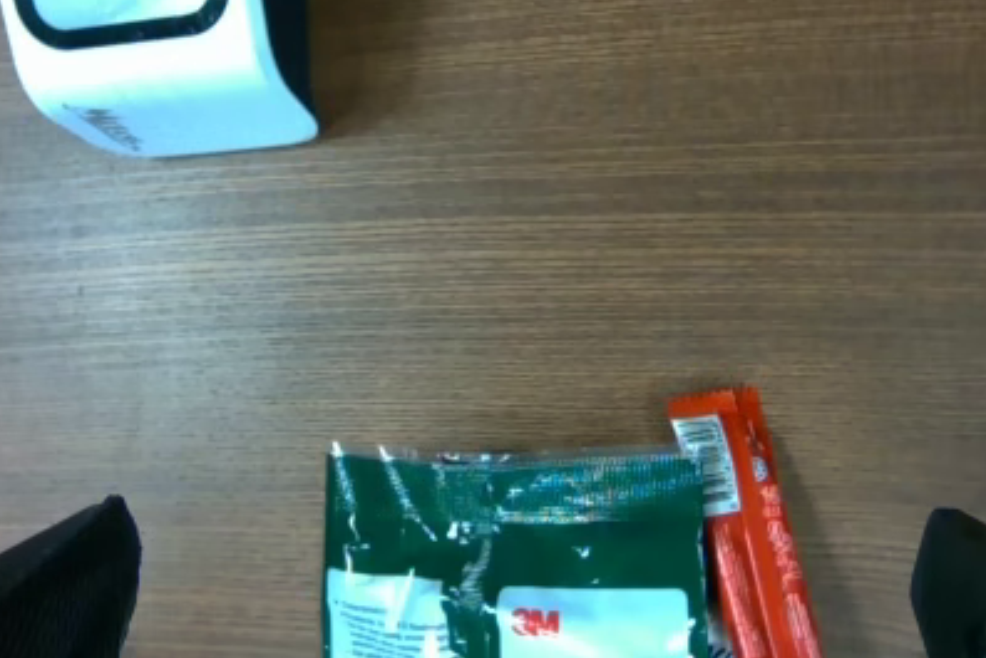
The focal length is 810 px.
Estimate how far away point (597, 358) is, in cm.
28.9
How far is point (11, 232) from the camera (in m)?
0.324
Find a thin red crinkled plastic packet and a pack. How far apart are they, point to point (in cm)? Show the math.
Thin red crinkled plastic packet: pixel (719, 418), depth ≈ 27.0 cm
Pack: pixel (515, 562), depth ≈ 26.0 cm
Difference in the image plane ≈ 8.1 cm
Depth difference = 27.0 - 26.0 = 1.0 cm
Straight-line distance = √(difference in the image plane² + depth difference²) = √(8.1² + 1.0²) = 8.2 cm
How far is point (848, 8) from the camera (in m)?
0.287
